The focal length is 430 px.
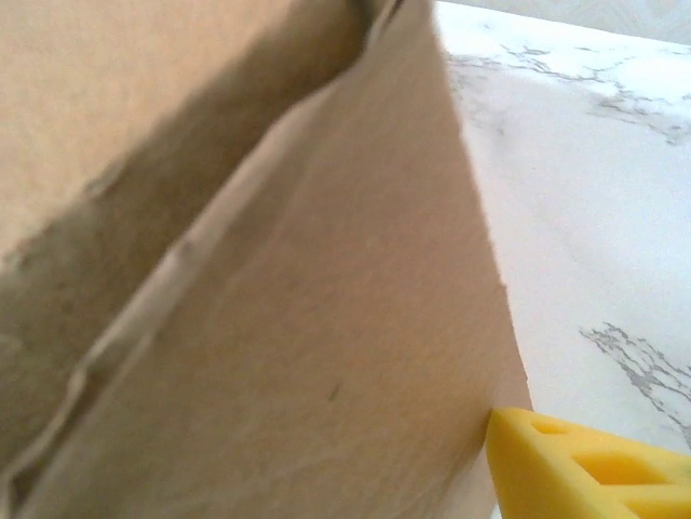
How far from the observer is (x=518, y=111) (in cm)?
23.9

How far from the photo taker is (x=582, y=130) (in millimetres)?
217

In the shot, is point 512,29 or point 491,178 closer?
point 491,178

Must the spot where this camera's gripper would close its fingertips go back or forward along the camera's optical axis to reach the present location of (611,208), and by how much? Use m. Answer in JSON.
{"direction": "forward", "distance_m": 0.096}

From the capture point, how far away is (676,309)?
15.8 cm

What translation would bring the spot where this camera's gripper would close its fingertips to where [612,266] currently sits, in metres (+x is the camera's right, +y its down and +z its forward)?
(0.110, -0.035, 0.082)

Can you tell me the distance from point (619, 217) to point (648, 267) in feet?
0.087

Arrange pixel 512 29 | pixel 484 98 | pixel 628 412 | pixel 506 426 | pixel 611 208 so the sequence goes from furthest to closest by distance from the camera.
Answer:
pixel 512 29, pixel 484 98, pixel 611 208, pixel 628 412, pixel 506 426

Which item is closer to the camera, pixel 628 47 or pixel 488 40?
pixel 628 47

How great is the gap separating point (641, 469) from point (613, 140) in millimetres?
190

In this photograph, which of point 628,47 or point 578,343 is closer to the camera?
point 578,343

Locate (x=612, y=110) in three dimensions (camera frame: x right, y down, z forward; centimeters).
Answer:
(13.8, -7.8, 21.7)

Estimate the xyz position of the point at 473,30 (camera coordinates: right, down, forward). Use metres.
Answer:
(0.089, -0.162, 0.293)

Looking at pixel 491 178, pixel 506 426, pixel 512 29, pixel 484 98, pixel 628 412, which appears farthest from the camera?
pixel 512 29

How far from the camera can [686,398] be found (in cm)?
14.3

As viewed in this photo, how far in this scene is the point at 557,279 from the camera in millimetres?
179

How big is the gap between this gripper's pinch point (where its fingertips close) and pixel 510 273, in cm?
12.4

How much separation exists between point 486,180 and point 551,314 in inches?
3.16

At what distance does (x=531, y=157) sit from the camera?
21.8cm

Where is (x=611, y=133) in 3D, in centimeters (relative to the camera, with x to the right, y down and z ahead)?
(13.3, -6.4, 21.0)

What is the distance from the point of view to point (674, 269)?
0.544 feet

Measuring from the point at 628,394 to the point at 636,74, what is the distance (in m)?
0.175

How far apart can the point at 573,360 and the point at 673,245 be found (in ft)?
0.212

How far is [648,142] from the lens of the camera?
0.200 m

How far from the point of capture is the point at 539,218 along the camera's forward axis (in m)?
0.198

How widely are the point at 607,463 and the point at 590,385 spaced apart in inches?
3.81
